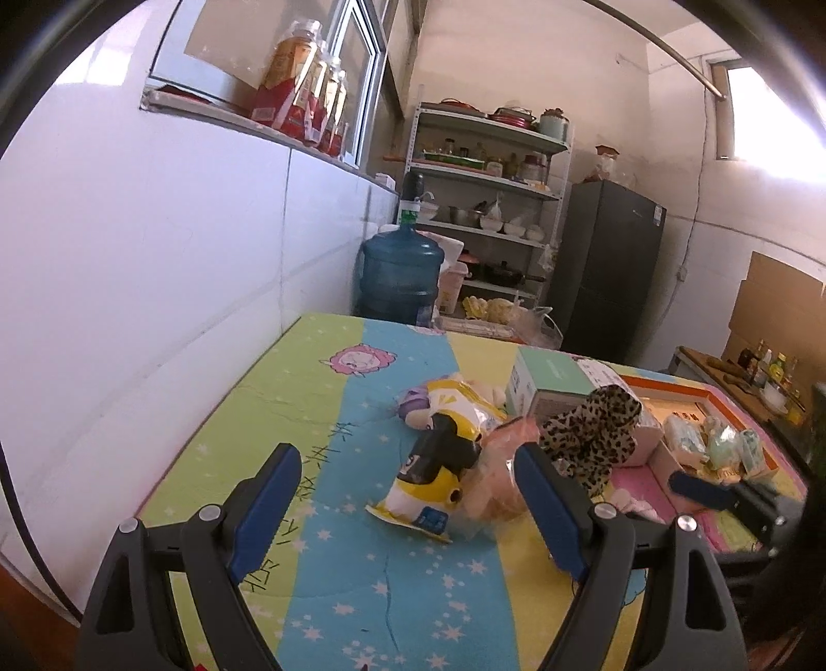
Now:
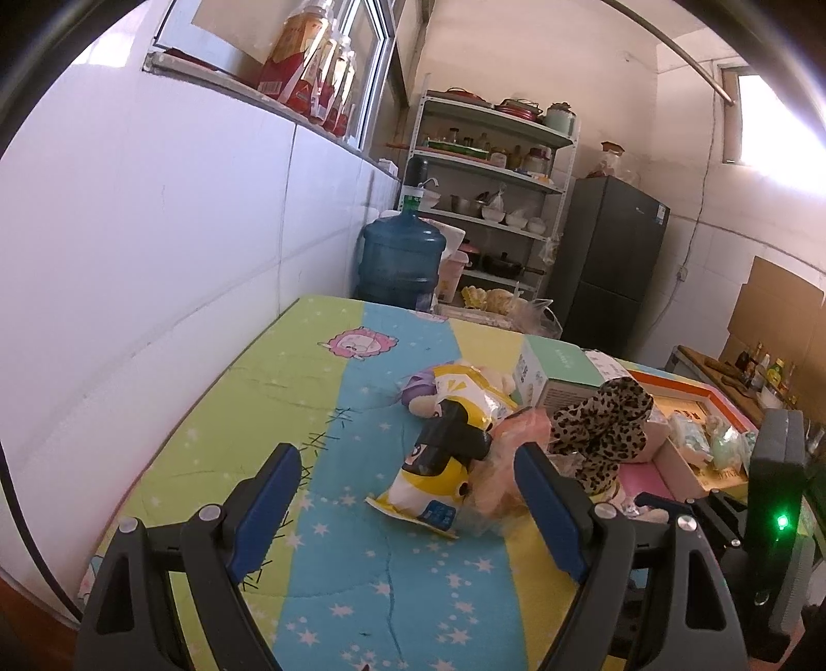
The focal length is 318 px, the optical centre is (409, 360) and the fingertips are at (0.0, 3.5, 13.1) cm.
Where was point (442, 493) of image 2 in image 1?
[434, 499]
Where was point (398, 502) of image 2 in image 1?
[394, 509]
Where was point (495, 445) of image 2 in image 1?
[482, 455]
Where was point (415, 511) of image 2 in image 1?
[410, 517]
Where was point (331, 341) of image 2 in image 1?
[332, 358]
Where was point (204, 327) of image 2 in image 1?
[211, 348]
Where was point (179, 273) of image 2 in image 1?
[186, 298]
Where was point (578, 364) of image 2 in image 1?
[569, 373]
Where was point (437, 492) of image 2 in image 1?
[429, 499]
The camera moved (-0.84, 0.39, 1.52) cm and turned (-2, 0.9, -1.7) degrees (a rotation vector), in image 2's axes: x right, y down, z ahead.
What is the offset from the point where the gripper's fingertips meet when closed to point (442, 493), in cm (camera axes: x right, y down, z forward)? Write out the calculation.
Match in image 1: (434, 499)
Lens distortion: small
Without the rotation = (434, 499) rotated by (2, -0.9, 1.7) degrees = (425, 486)
Parallax in x = 425 - 442 = -17 px
Pixels from centre = 425 - 409 = 16 px
Depth = (focal length × move right - pixels from centre × move ahead) / parallax = (318 × (-0.84) - 16 × 1.52) / (-17) = (-267.12 - 24.32) / (-17) = -291.44 / (-17) = 17.1 cm
Right of the camera ≈ 1.9 cm
Down from the camera ≈ 7.6 cm
From the fingertips = (right, down, depth) - fingertips = (1.9, 7.6, 17.1) - (0.0, 3.5, 13.1) = (1.9, 4.1, 4.0) cm
Is that point where the fingertips would close? no
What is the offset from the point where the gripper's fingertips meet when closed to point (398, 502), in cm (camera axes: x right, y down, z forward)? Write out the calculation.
Match in image 1: (394, 509)
Lens distortion: too large to triangulate
Depth by eye ≈ 16.8 cm
Right of the camera ≈ -0.6 cm
Down from the camera ≈ 8.1 cm
From the fingertips = (right, down, depth) - fingertips = (-0.6, 8.1, 16.8) - (0.0, 3.5, 13.1) = (-0.6, 4.6, 3.7) cm
Is that point where the fingertips would close? no
